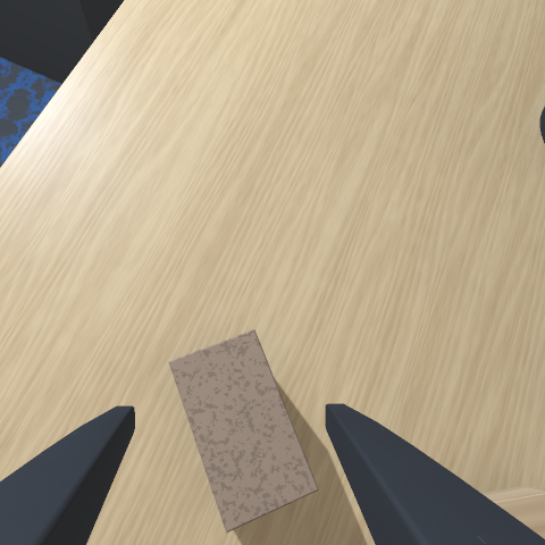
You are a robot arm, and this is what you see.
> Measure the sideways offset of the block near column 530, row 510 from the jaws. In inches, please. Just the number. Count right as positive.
6.5
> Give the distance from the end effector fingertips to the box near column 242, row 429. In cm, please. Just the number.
7.4
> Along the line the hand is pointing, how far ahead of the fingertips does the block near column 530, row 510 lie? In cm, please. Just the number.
7.4
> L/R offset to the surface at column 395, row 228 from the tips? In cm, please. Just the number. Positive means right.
11.9
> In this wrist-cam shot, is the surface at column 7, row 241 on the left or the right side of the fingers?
left
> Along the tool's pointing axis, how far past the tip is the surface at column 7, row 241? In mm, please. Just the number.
147
